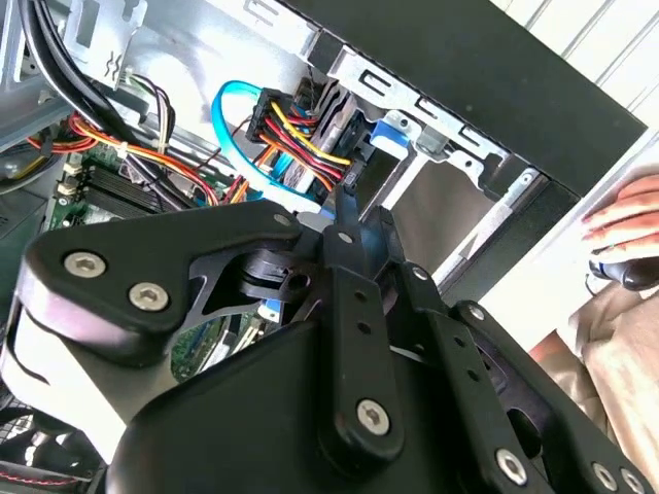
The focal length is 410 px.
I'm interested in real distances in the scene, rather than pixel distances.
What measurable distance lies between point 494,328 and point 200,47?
281mm

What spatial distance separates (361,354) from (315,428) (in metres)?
0.02

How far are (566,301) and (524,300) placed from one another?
48mm

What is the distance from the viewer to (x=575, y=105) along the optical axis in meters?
0.15

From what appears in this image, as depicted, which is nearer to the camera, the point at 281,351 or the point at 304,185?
the point at 281,351

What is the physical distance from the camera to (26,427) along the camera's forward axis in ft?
1.10

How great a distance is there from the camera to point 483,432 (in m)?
0.07

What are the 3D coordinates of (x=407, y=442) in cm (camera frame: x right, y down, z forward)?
(1.4, 3.4, 7.1)

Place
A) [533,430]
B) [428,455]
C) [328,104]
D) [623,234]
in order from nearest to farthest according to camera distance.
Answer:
[428,455], [533,430], [328,104], [623,234]

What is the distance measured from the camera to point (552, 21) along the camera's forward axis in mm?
296

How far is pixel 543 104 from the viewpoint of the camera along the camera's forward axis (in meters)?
0.15

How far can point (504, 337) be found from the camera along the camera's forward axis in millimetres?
113

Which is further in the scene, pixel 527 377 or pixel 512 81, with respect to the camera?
pixel 512 81

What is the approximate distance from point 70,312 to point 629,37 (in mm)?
396

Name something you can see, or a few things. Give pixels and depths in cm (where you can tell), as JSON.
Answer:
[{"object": "disk", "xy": [339, 108], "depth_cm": 20.8}, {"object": "coloured power plug", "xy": [264, 111]}]

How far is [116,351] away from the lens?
6.7 cm

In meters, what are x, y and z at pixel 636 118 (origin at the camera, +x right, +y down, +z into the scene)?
(0.120, -0.049, 0.157)

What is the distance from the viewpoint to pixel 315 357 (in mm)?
80
